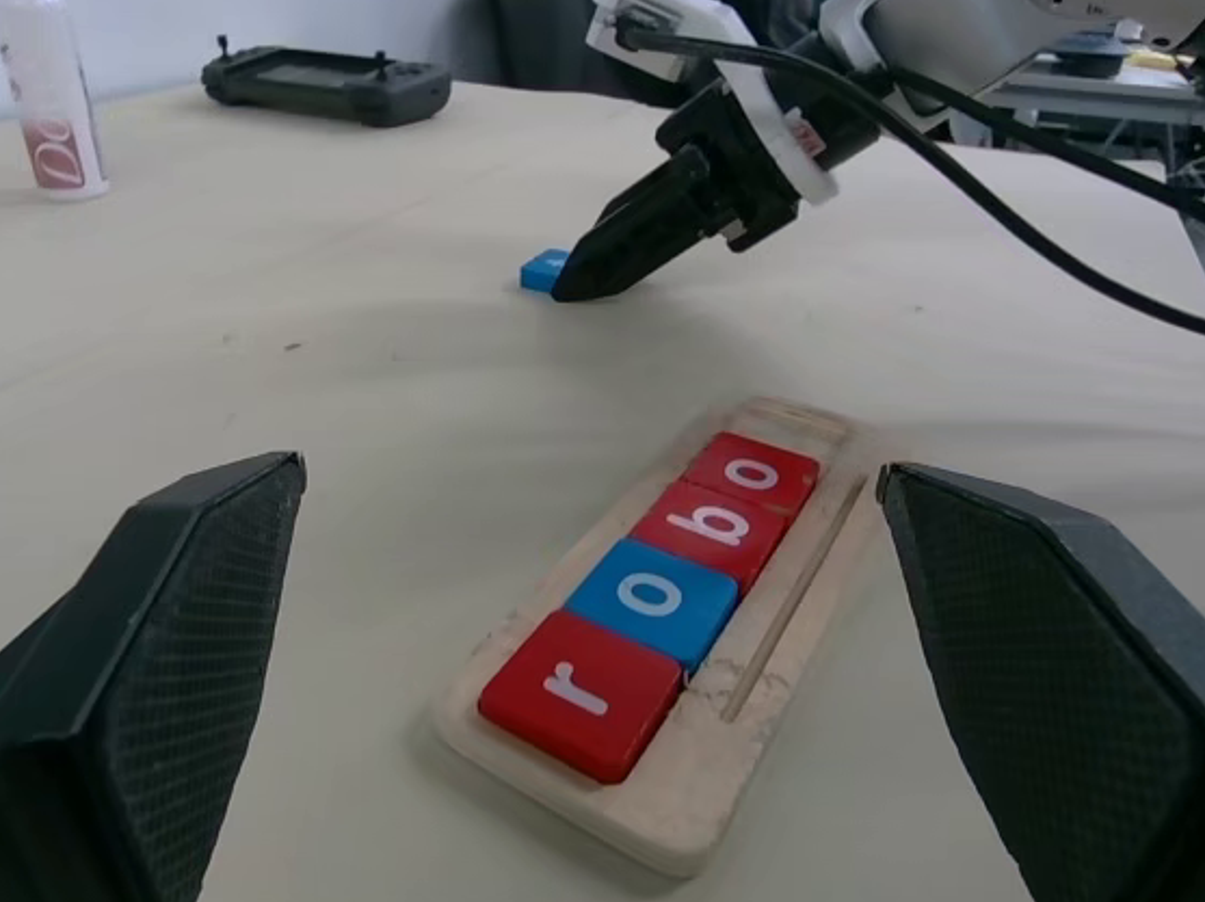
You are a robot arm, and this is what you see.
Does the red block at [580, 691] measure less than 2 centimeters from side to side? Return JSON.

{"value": false}

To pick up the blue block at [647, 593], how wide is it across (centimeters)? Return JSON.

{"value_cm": 3.4}

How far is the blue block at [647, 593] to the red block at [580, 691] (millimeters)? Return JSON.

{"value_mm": 36}

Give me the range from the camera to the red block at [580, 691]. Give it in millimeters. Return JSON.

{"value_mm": 182}

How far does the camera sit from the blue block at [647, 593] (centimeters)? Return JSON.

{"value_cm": 20.9}

